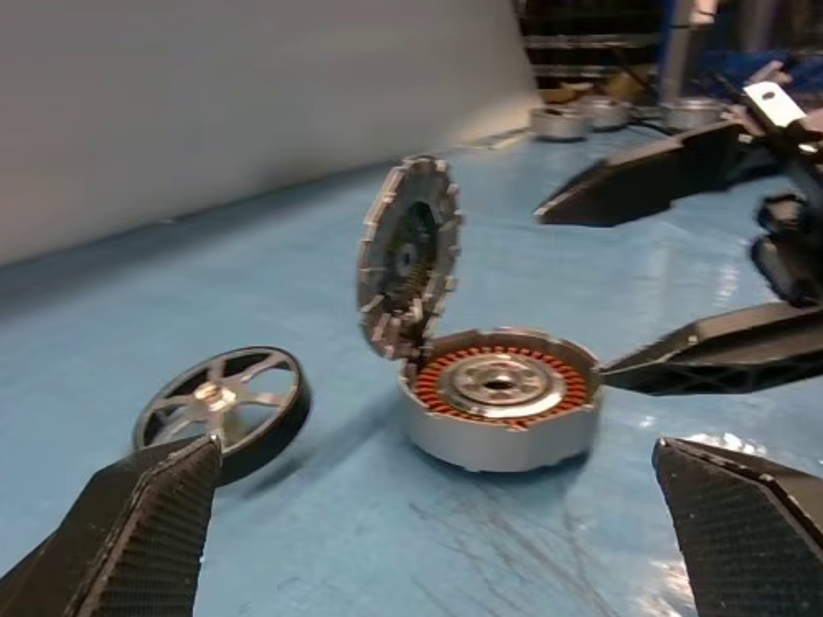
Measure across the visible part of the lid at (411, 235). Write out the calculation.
True size ≈ 9.0 cm
Opposite edges: (390, 359), (426, 156)
Size in the image = sqrt((426 - 390)^2 + (359 - 156)^2) = 206 px
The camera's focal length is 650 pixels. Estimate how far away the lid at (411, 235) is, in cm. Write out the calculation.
Distance from the camera = focal length * true size / size in the image = 650 * 9.0 / 206 = 28.4 cm
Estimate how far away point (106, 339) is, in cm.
42.5
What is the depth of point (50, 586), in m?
0.065
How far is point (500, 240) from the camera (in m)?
0.560
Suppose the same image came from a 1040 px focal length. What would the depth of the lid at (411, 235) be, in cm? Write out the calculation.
Distance from the camera = focal length * true size / size in the image = 1040 * 9.0 / 206 = 45.4 cm
